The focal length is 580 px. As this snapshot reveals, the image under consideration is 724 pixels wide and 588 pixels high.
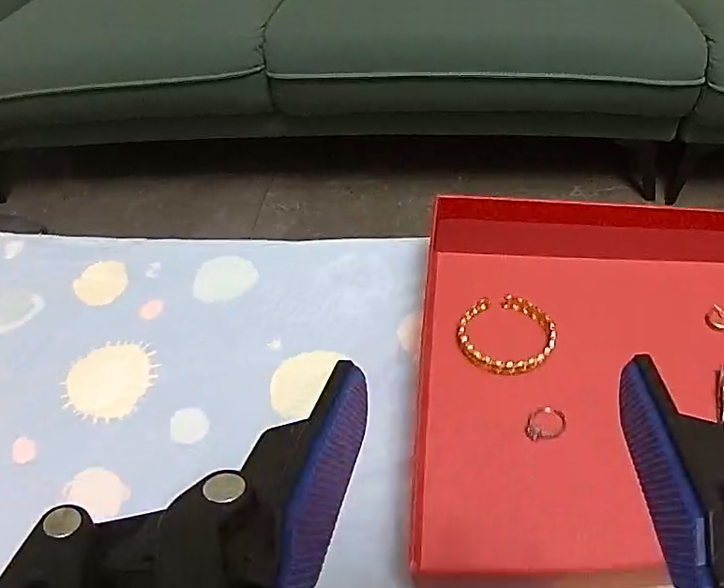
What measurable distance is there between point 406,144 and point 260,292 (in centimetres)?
88.5

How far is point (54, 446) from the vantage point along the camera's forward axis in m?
0.314

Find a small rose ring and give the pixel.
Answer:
(718, 318)

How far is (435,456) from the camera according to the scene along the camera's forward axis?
0.296 m

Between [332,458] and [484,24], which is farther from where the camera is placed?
[484,24]

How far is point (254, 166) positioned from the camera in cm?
119.5

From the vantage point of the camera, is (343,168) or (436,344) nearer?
(436,344)

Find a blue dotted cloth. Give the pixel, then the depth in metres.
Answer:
[118,351], 0.363 metres

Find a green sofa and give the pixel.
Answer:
(484, 41)

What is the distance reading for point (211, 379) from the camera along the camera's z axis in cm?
34.4

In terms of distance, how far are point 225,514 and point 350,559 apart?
207 millimetres

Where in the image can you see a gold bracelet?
(507,334)

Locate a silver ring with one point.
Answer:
[547, 423]

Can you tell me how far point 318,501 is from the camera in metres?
0.095

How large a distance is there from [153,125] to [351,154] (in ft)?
1.420

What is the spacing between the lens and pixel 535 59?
0.776 m

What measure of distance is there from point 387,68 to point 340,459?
0.785m

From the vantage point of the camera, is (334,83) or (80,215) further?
(80,215)

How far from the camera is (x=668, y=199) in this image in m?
1.015

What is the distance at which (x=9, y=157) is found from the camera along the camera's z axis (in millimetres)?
1284

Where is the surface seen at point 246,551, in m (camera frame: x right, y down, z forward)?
(-0.018, 0.037, 0.077)

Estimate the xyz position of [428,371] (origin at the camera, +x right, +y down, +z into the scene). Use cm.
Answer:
(3.3, 4.0, 29.7)
